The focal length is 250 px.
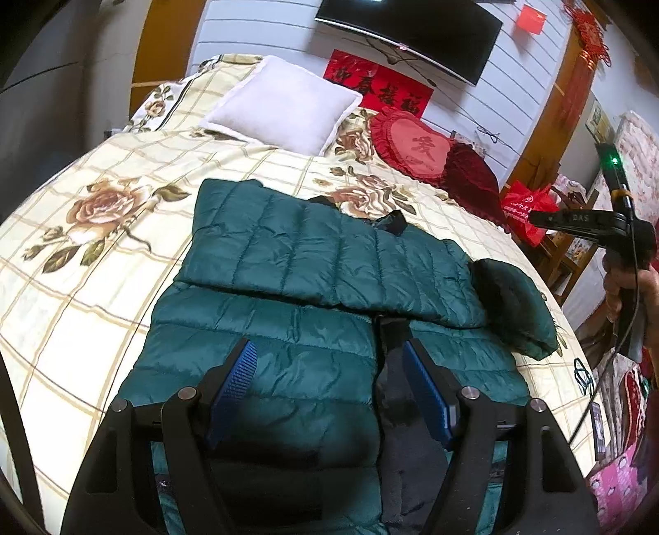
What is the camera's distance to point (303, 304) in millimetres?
243

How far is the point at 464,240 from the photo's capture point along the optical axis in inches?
23.08

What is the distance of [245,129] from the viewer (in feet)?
2.057

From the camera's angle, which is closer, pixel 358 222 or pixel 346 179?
pixel 358 222

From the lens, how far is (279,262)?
0.817ft

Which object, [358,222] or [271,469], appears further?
[358,222]

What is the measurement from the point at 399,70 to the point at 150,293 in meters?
1.214

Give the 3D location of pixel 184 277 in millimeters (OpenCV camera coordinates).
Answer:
(-138, 1, 213)

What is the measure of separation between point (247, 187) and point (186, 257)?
13.5 cm

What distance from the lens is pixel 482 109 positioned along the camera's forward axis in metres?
0.888

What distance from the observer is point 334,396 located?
0.597ft

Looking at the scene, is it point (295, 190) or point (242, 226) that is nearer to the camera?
point (242, 226)

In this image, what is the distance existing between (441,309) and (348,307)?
0.384ft

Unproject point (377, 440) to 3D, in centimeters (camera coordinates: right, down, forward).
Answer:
(3.6, 12.3, 16.0)

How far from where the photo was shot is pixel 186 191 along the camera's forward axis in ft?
1.211

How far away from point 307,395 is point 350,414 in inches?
1.44

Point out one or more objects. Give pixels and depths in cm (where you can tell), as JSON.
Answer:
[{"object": "dark green quilted puffer jacket", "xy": [321, 264], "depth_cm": 26.1}, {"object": "cream floral cover", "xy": [94, 231]}, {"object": "black zipper strip", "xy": [391, 371], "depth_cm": 21.4}, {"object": "red heart cushion", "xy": [411, 146], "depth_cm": 95.7}, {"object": "dark red cushion", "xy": [473, 173], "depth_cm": 105.0}, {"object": "white pillow", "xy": [284, 105], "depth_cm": 63.1}]

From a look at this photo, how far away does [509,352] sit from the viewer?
29.5 cm
